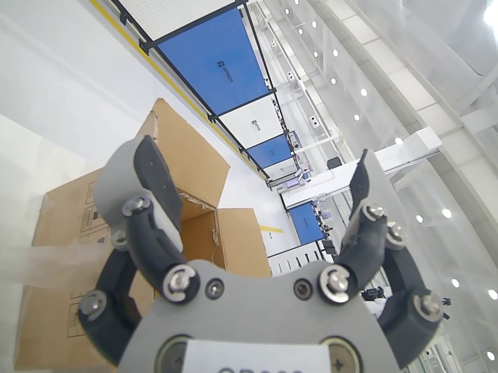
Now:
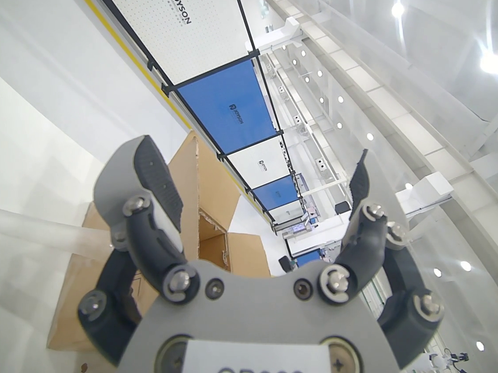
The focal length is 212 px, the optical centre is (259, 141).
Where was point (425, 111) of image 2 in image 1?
[421, 64]
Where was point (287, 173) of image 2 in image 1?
[281, 131]
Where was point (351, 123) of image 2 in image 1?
[345, 78]
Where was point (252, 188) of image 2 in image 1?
[246, 147]
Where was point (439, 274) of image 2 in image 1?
[421, 220]
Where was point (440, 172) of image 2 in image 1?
[431, 127]
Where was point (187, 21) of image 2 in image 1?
out of view
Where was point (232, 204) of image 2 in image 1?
[221, 178]
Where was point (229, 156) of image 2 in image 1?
[221, 117]
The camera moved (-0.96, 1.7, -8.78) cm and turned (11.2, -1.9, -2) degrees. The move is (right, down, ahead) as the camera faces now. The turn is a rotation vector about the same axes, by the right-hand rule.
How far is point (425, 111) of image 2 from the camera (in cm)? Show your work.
In image 1: (421, 64)
Lens distortion: too large to triangulate
Estimated depth ≈ 595.7 cm
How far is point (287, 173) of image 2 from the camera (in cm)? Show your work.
In image 1: (281, 131)
Lens distortion: small
Corrected for the turn = (281, 131) rotated by (-11.2, 1.9, 2) degrees = (288, 174)
Disparity in x = 288 − 287 = 1 px, too small to triangulate
Estimated depth ≈ 443.4 cm
